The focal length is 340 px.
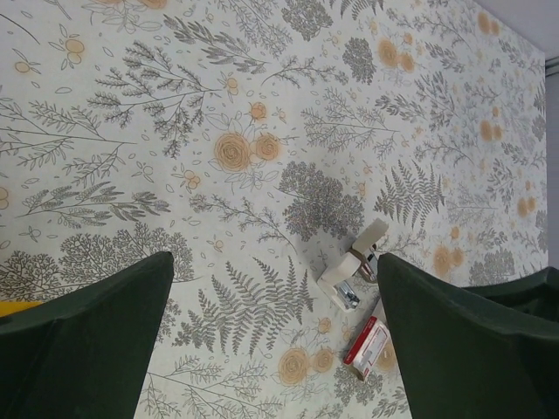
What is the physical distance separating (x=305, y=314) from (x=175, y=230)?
0.561 feet

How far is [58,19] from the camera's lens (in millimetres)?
268

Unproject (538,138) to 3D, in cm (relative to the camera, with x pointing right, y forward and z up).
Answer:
(54.5, 71.2, 16.1)

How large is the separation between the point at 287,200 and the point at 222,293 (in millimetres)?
121

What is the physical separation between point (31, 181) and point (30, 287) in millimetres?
80

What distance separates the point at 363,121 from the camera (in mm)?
441

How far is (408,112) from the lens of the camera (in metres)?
0.49

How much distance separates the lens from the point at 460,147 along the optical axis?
1.824ft

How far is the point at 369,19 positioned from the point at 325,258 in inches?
12.98

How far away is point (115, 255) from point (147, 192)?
59 millimetres

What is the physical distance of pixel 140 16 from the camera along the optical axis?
0.30 meters

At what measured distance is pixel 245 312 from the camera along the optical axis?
34.1 centimetres

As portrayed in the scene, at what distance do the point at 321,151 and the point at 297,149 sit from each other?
1.38 inches

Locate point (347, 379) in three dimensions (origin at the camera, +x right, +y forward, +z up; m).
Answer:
(0.079, 0.405, -0.198)

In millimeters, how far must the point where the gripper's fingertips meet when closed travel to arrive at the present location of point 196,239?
185

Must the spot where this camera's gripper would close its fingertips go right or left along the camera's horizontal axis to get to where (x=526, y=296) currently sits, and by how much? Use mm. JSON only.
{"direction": "right", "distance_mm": 182}

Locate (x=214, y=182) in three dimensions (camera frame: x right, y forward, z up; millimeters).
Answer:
(-65, 330, 31)

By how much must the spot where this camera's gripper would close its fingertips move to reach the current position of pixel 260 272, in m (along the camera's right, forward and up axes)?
(-0.018, 0.202, -0.042)

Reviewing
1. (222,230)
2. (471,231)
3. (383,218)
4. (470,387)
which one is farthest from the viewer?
(471,231)

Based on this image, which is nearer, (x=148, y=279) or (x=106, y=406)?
(x=106, y=406)

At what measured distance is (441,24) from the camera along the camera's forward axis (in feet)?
1.79

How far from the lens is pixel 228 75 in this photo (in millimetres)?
343

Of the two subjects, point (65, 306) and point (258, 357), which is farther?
point (258, 357)

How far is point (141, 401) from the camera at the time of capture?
28.6 centimetres

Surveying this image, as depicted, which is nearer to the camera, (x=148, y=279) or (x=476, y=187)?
(x=148, y=279)

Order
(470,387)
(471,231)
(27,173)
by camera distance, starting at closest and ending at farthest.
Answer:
(470,387)
(27,173)
(471,231)

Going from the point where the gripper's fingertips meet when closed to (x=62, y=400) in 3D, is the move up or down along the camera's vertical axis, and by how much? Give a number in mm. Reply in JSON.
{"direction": "down", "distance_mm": 23}
